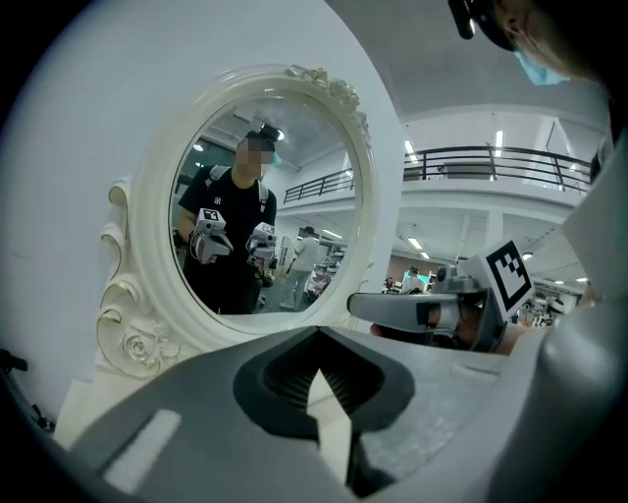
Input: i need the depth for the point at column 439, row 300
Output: I'd estimate 0.103m.
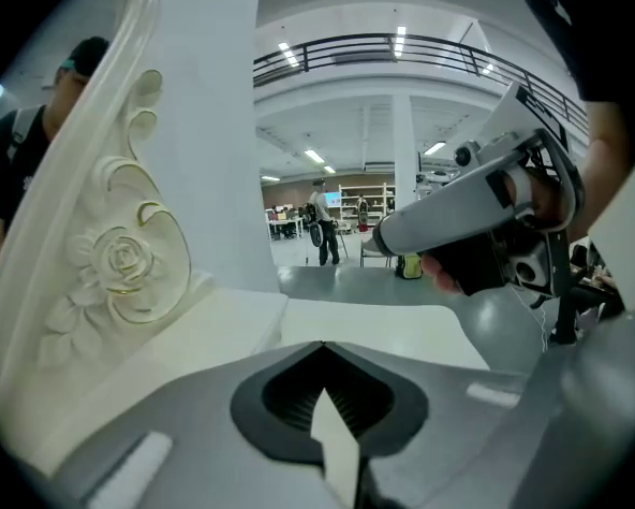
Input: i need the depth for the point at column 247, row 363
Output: I'd estimate 0.070m.
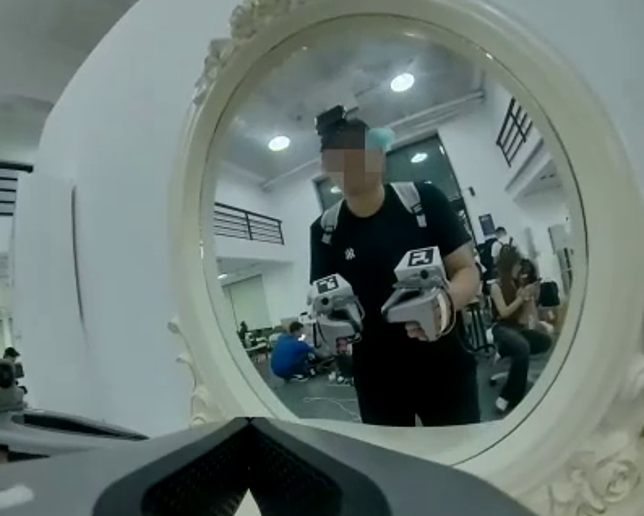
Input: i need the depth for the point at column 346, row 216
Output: I'd estimate 0.824m.
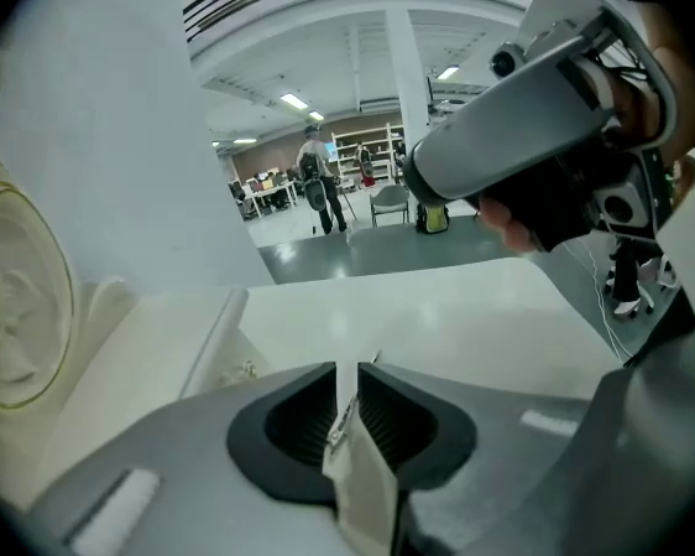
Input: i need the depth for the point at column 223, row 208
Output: I'd estimate 0.302m.
